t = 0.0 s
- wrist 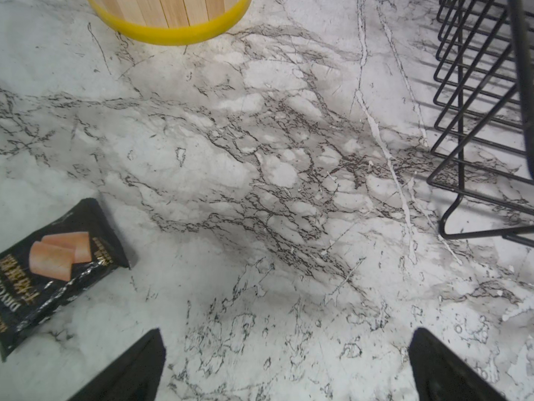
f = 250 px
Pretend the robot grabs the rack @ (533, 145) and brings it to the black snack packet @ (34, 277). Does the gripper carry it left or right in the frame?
left
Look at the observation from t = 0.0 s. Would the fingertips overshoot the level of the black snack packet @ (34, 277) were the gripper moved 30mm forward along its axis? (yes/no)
no
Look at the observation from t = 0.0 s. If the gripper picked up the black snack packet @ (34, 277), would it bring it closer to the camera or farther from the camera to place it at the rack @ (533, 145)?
closer
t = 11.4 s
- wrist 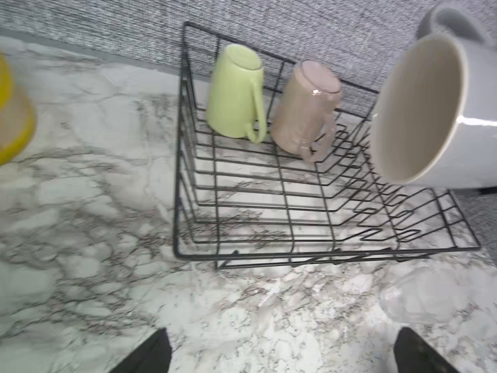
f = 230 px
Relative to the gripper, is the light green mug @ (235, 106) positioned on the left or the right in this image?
left
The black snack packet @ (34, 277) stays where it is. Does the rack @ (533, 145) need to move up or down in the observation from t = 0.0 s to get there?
down
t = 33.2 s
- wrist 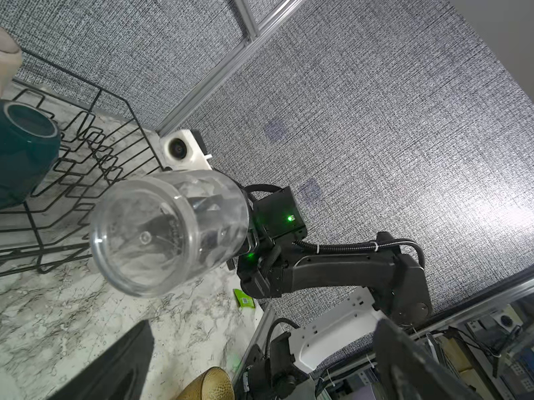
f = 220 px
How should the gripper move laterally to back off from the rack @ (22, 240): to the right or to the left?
right
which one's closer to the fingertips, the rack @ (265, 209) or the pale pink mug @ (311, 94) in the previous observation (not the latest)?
rack
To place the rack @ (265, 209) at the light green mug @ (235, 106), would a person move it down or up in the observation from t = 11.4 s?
up
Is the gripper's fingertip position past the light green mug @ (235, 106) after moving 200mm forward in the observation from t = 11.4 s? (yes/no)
no
